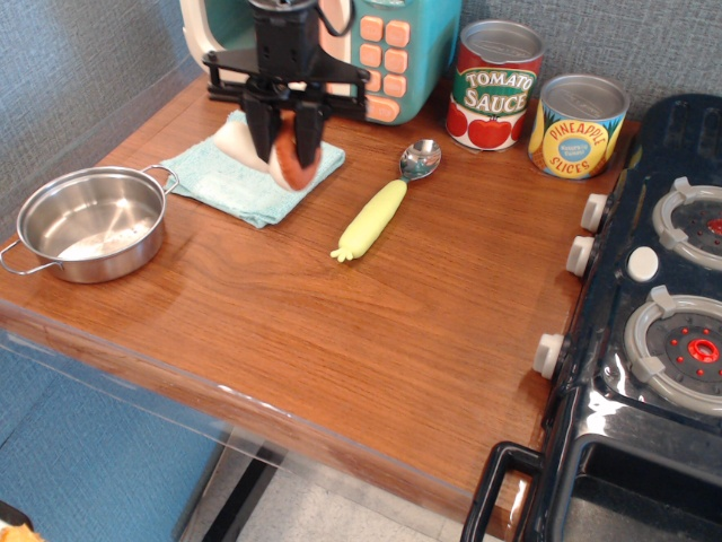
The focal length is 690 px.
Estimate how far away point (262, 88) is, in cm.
42.4
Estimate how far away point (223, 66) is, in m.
0.411
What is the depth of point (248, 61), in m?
0.414
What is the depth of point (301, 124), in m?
0.424
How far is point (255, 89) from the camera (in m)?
0.419
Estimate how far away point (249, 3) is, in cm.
37.4
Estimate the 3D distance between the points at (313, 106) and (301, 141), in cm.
2.8
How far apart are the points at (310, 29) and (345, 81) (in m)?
0.036
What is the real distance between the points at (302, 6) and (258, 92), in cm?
6.6
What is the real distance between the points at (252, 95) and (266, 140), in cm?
3.3
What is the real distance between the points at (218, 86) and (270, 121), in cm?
3.8
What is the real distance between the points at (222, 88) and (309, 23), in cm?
7.1
